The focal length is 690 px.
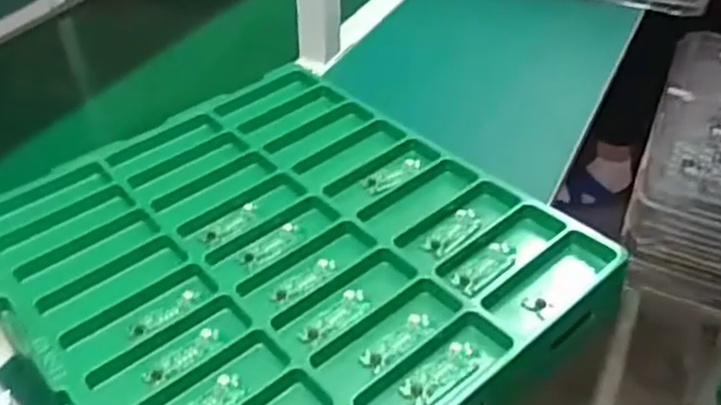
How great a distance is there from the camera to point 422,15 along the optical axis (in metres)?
1.108

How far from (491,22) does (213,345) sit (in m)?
0.787

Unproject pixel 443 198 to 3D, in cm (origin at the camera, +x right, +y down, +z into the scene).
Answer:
(6.8, -0.4, 57.7)

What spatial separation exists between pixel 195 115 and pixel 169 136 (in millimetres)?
39

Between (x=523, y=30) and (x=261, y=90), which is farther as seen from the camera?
(x=523, y=30)

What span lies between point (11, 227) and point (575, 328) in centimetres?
43.8

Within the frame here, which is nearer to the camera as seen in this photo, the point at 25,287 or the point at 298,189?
the point at 25,287

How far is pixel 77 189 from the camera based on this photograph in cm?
57.9

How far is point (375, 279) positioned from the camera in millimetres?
510

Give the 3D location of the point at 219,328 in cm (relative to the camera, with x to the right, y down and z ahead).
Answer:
(-9.9, 8.8, 47.7)

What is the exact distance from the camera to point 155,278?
505mm

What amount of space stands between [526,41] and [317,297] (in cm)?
73.0

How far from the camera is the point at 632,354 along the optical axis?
4.704 ft

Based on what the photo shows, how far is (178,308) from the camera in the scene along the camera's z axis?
19.16 inches

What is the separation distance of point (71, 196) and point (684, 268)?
72.5 cm

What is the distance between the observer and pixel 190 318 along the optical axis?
1.577ft

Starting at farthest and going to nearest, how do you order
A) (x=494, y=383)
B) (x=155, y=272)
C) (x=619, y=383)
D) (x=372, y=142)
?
(x=619, y=383) > (x=372, y=142) > (x=155, y=272) > (x=494, y=383)

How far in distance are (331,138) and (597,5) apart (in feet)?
1.897

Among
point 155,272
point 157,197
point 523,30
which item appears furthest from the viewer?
point 523,30

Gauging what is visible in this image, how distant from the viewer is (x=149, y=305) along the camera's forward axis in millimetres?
487

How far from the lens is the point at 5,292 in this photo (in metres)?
0.479

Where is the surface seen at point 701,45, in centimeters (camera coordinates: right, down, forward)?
(52.1, -24.3, 109.5)

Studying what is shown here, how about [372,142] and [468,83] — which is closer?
[372,142]
